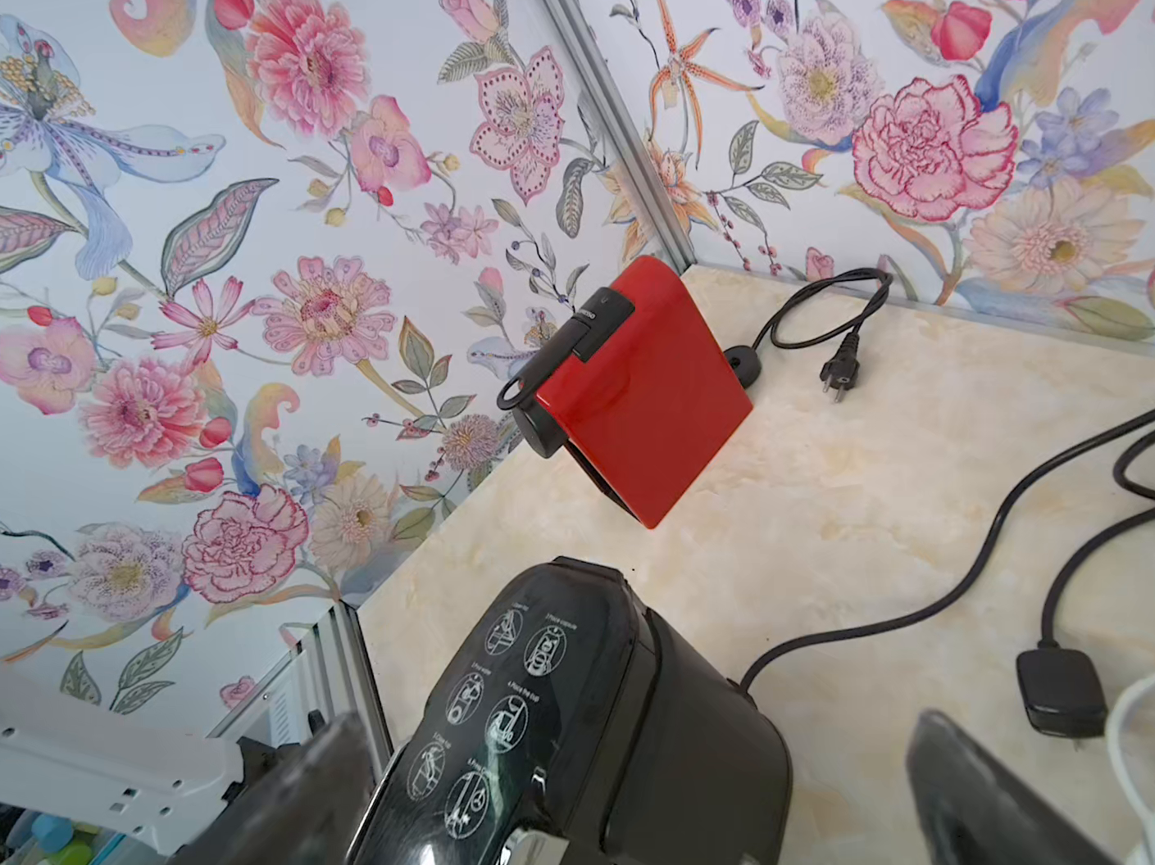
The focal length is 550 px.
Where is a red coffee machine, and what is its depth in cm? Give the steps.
Position in the image: (630, 394)
Edge pixels: (564, 323), (708, 459)
Span in the image = √((708 − 564)² + (459 − 323)²) = 198 px
Actual span ≈ 20.7 cm
Distance from the camera = focal length × actual span ÷ span in the image = 550 × 20.7 ÷ 198 = 57.5 cm
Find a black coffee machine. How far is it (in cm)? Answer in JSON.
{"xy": [581, 800], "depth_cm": 22.9}
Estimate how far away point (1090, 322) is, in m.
0.503
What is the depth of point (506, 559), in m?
0.689
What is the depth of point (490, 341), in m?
0.826
